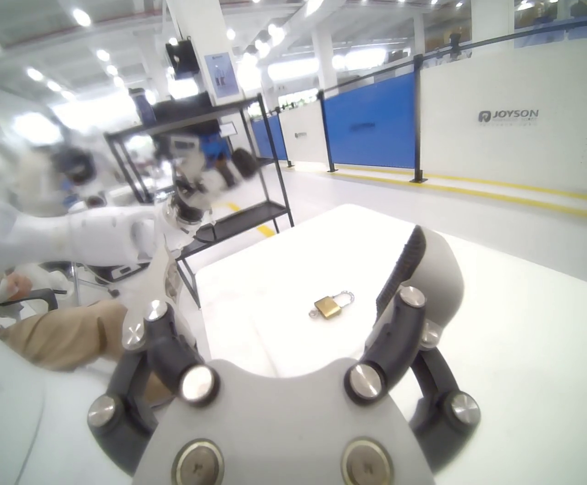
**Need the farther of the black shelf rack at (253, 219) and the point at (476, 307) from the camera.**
The black shelf rack at (253, 219).

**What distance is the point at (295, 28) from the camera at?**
~14.2 feet.

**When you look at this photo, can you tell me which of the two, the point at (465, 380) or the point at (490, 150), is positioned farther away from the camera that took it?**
The point at (490, 150).

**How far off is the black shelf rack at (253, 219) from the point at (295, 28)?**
~16.3 feet.

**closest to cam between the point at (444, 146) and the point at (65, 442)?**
The point at (65, 442).

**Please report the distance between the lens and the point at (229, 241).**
~7.8 feet.

